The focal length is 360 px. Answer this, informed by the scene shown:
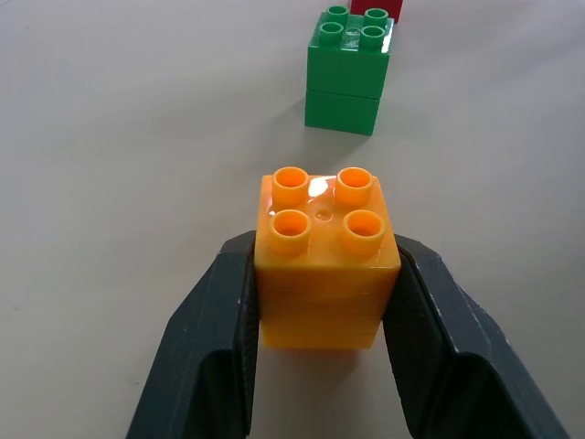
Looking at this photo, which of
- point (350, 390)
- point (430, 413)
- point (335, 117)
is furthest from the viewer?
point (335, 117)

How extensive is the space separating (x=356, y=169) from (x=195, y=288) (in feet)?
0.152

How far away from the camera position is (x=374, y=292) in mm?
81

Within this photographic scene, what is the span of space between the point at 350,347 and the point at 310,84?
0.385 feet

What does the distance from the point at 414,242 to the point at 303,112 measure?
0.124 m

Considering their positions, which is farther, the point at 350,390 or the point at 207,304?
the point at 350,390

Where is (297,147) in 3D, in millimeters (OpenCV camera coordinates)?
(2, -35, 171)

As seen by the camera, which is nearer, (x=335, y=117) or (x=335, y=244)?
(x=335, y=244)

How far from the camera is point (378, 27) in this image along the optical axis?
152 mm

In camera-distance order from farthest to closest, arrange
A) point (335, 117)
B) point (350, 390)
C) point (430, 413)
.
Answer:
point (335, 117)
point (350, 390)
point (430, 413)

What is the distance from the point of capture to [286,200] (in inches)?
3.43

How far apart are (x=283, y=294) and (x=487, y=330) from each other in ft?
0.138

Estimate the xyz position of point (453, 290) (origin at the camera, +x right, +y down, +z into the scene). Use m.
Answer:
(0.030, 0.013, 0.067)

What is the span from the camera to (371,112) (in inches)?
6.52

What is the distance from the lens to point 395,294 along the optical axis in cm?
8.1

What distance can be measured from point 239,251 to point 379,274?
0.031 meters

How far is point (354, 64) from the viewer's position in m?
0.153

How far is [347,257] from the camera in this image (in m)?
0.078

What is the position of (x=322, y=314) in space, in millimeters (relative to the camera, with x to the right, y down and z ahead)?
(7, 23, 88)

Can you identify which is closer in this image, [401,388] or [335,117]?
[401,388]

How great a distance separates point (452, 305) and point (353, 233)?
0.023 meters

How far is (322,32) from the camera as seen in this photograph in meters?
0.150

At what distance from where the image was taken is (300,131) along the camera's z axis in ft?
0.585
